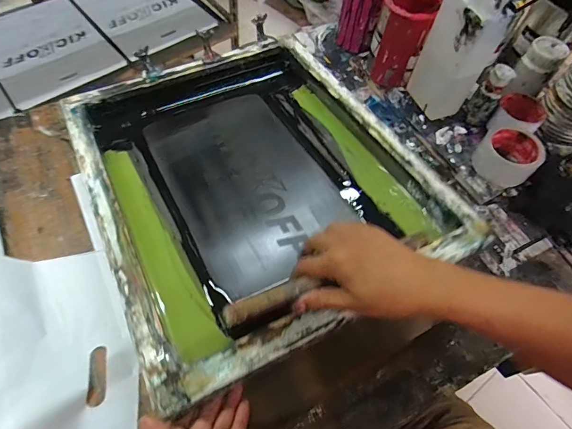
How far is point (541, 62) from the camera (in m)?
0.636
